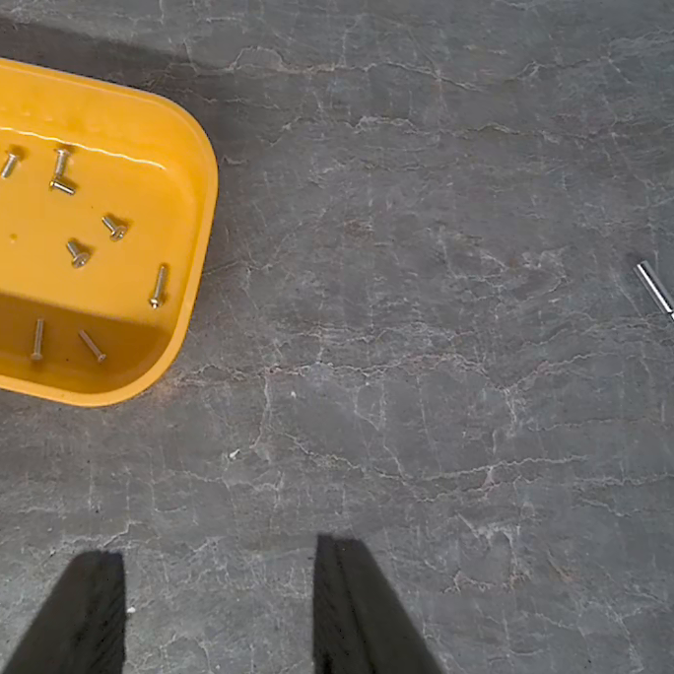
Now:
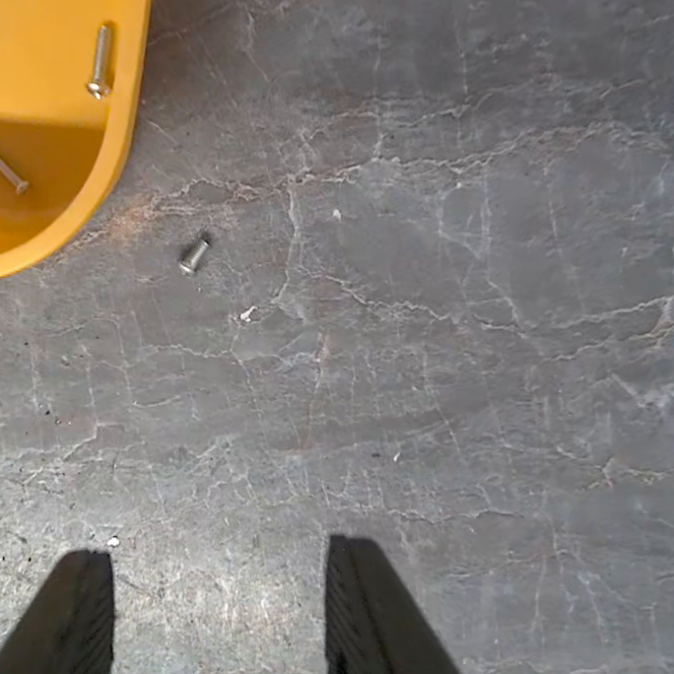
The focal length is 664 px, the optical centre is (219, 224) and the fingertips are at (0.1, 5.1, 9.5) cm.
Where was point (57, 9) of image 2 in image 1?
[135, 253]
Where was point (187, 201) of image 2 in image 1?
[201, 377]
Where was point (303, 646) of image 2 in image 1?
out of view
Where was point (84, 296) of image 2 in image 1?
[130, 433]
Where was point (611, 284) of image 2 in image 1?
[456, 454]
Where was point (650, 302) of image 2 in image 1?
[480, 468]
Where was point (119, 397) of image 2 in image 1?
[146, 504]
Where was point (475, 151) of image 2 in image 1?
[377, 363]
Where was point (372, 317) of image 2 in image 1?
[312, 463]
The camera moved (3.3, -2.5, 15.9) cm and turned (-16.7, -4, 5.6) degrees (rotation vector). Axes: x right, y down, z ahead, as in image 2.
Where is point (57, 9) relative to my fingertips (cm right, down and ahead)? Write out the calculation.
In image 1: (135, 253)
Lens distortion: small
Corrected for the turn = (135, 253) rotated by (16.7, 4, -5.6) degrees = (174, 63)
Disparity in x = 174 − 57 = 117 px
Pixels from centre = 174 − 219 = -45 px
Depth = (focal length × move right − pixels from centre × move ahead) ÷ disparity = (664 × 3.3 − (-45) × 15.9) ÷ 117 = (2191.2 − (-715.5)) ÷ 117 = 2906.7 ÷ 117 = 24.8 cm
Right of the camera ≈ -6.1 cm
Down from the camera ≈ -7.5 cm
From the fingertips = (right, down, depth) − fingertips = (-6.1, -7.5, 24.8) − (0.1, 5.1, 9.5) = (-6.2, -12.6, 15.3) cm
Would closing now pinch that exact spot? no
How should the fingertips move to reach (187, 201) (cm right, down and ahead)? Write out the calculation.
In image 1: (201, 377)
Lens distortion: small
Corrected for the turn = (201, 377) rotated by (16.7, 4, -5.6) degrees = (253, 180)
Disparity in x = 253 − 187 = 66 px
Pixels from centre = 253 − 219 = 34 px
Depth = (focal length × move right − pixels from centre × move ahead) ÷ disparity = (664 × 3.3 − 34 × 15.9) ÷ 66 = (2191.2 − 540.6) ÷ 66 = 1650.6 ÷ 66 = 25.0 cm
Right of the camera = (x − centre x) × depth ÷ focal length = (187 − 219) × 25.0 ÷ 664 = -1.2 cm
Down from the camera = (y − centre y) × depth ÷ focal length = (201 − 224) × 25.0 ÷ 664 = -0.9 cm
From the fingertips = (right, down, depth) − fingertips = (-1.2, -0.9, 25.0) − (0.1, 5.1, 9.5) = (-1.3, -6.0, 15.5) cm
Would closing now pinch that exact spot? no
